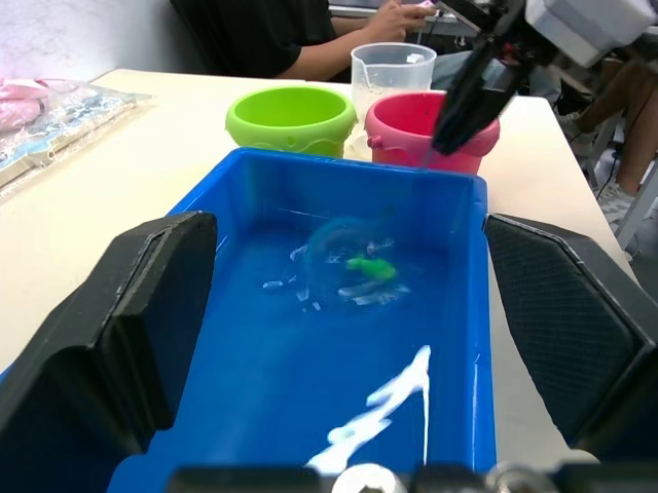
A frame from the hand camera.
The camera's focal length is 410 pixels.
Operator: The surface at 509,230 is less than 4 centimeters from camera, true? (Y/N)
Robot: N
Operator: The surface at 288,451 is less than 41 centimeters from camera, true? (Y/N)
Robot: Y
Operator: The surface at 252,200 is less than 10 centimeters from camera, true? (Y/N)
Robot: N
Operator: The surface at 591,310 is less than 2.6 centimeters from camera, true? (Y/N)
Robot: N
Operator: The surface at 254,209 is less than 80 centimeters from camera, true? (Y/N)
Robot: Y
